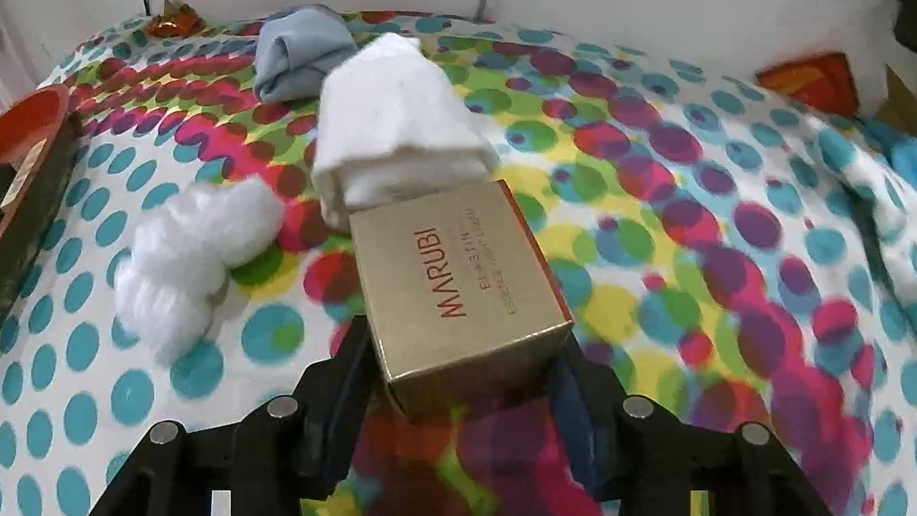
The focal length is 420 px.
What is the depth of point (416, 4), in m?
0.276
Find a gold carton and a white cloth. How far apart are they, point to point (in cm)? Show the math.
Gold carton: at (466, 306), depth ≈ 8.7 cm
White cloth: at (398, 135), depth ≈ 12.9 cm
Gap in the image plane ≈ 5.0 cm
Depth gap = 12.9 - 8.7 = 4.2 cm
Distance = sqrt(gap in the image plane^2 + depth gap^2) = sqrt(5.0^2 + 4.2^2) = 6.5 cm
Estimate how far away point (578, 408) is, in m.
0.082
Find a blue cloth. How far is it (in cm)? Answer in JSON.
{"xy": [304, 43], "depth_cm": 18.4}
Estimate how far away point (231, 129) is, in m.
0.207
